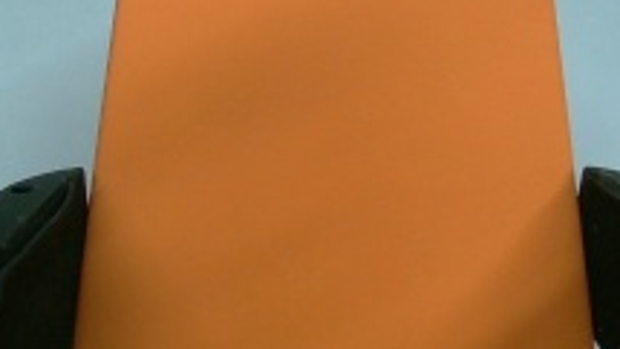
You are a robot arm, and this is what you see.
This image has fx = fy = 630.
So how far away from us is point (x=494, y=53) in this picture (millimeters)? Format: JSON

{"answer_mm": 96}

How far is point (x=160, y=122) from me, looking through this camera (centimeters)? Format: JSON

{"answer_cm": 8.9}

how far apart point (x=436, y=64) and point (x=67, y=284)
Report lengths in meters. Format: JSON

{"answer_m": 0.061}

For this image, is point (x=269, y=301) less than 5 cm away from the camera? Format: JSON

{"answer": false}

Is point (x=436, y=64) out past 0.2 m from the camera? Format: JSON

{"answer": false}

